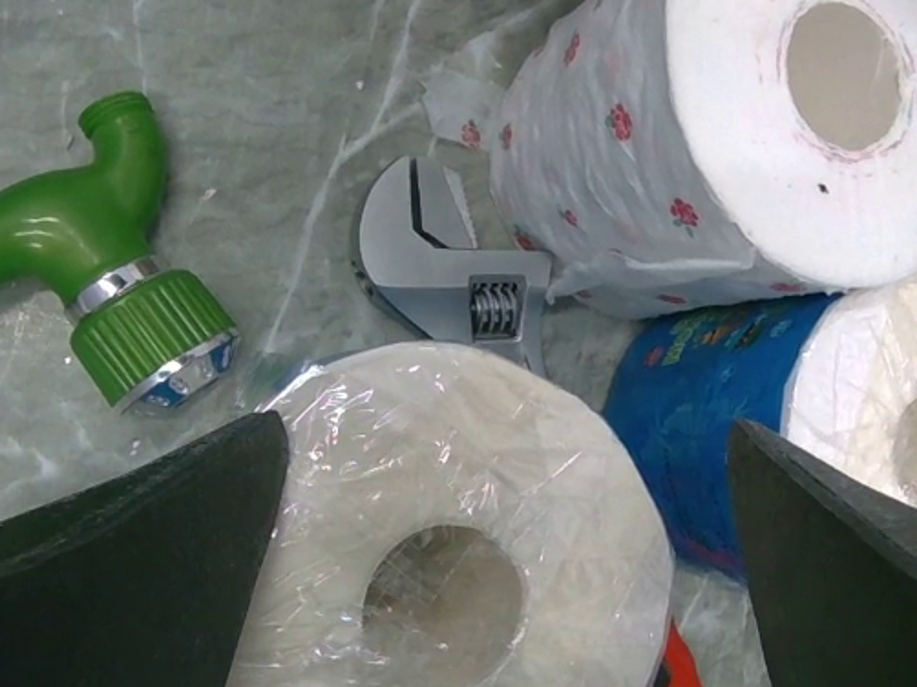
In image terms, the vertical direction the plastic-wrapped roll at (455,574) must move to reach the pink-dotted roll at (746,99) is up.
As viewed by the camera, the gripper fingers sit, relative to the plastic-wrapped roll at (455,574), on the right.
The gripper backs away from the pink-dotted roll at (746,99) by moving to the left.
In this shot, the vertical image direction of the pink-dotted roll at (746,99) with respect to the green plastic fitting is up.
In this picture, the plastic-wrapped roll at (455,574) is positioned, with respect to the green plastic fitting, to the right.
